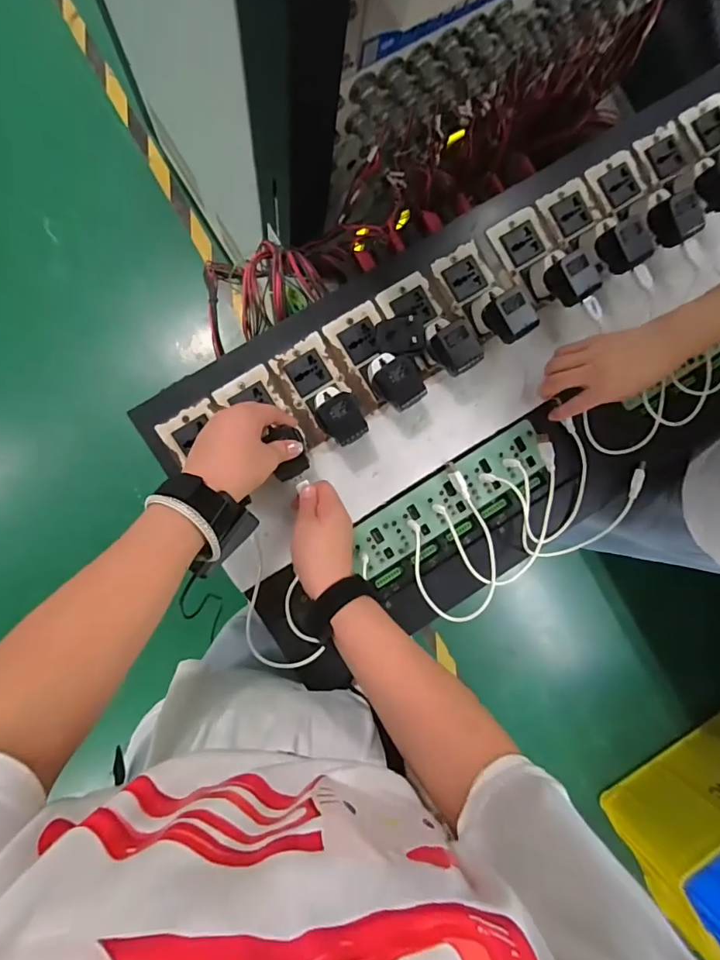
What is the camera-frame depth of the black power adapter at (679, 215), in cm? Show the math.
Edges: (652, 233), (704, 204)
Physical span parallel to the image plane ≈ 6.5 cm
Span in the image = √((704 - 652)² + (233 - 204)²) = 60 px
Focal length ≈ 460 px
Depth = focal length × physical span / span in the image = 460 × 6.5 / 60 = 49.8 cm
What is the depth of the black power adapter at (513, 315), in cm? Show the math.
Edges: (488, 329), (530, 301)
Physical span parallel to the image plane ≈ 5.3 cm
Span in the image = √((530 - 488)² + (329 - 301)²) = 50 px
Depth = focal length × physical span / span in the image = 460 × 5.3 / 50 = 48.8 cm
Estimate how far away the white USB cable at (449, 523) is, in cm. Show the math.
Edges: (451, 473), (474, 620)
Physical span parallel to the image plane ≈ 16.3 cm
Span in the image = √((474 - 451)² + (620 - 473)²) = 149 px
Depth = focal length × physical span / span in the image = 460 × 16.3 / 149 = 50.3 cm
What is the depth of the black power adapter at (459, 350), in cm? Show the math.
Edges: (437, 326), (467, 371)
Physical span parallel to the image plane ≈ 5.5 cm
Span in the image = √((467 - 437)² + (371 - 326)²) = 54 px
Depth = focal length × physical span / span in the image = 460 × 5.5 / 54 = 46.9 cm
